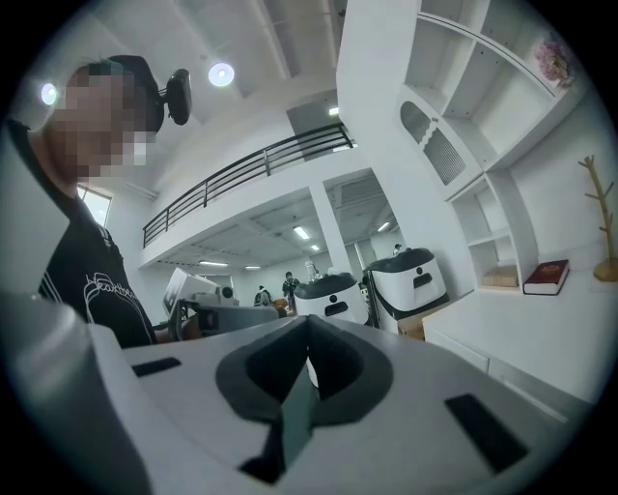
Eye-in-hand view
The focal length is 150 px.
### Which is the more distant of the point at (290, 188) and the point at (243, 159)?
The point at (243, 159).

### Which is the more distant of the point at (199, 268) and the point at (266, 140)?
The point at (199, 268).

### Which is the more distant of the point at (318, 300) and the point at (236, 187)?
The point at (236, 187).

